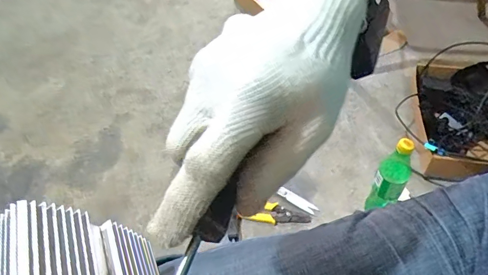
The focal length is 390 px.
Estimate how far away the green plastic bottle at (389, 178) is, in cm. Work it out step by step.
Edges: (406, 137), (374, 209)
True size ≈ 16.6 cm
Apparent size = sqrt((406 - 374)^2 + (209 - 137)^2) = 79 px
Distance = focal length * true size / apparent size = 390 * 16.6 / 79 = 81.9 cm
